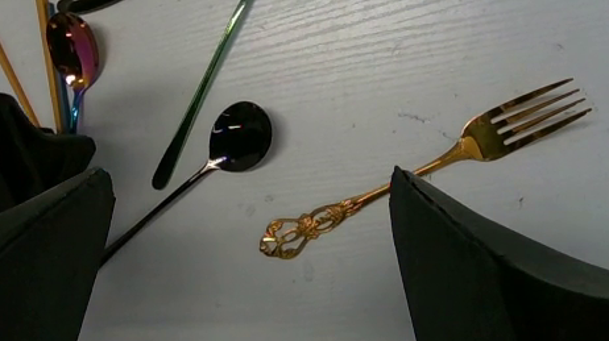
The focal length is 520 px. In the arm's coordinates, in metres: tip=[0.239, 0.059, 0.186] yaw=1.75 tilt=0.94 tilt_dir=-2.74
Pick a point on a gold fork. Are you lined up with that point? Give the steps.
Gold fork: at (430, 162)
Going straight down, the gripper lands at: (346, 156)
Error right in the picture ~ 0.049 m
Error up in the picture ~ -0.003 m
Picture right, in the arm's axes = (cos(yaw), sin(yaw)) = (cos(1.75), sin(1.75)) = (-0.178, 0.984)
Picture up, in the arm's axes = (-sin(yaw), cos(yaw)) = (-0.984, -0.178)
Move = error right * picture right + error up * picture up = 0.049 * (-0.178, 0.984) + (-0.003) * (-0.984, -0.178) = (-0.006, 0.049) m
Goal = tip + move = (0.239, 0.059) + (-0.006, 0.049) = (0.233, 0.108) m
Length of the move = sqrt((-0.006)**2 + 0.049**2) = 0.049 m
Lined up (within 0.02 m)? 0.049 >= 0.02, so no
